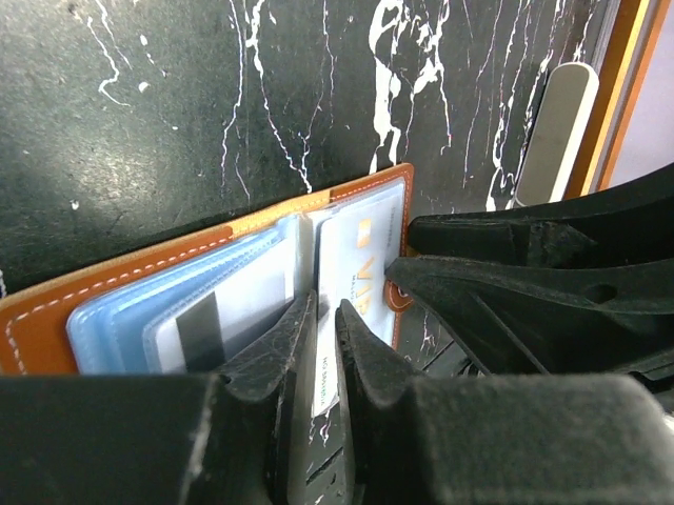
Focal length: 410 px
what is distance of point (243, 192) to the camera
120mm
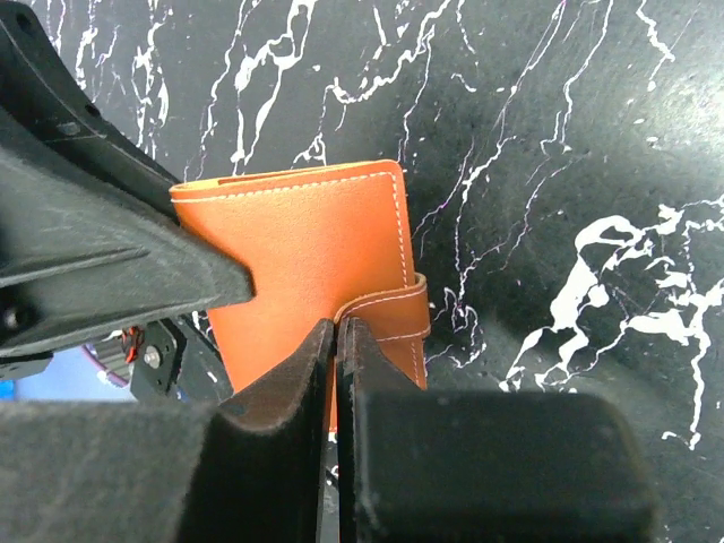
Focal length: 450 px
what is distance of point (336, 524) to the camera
290mm
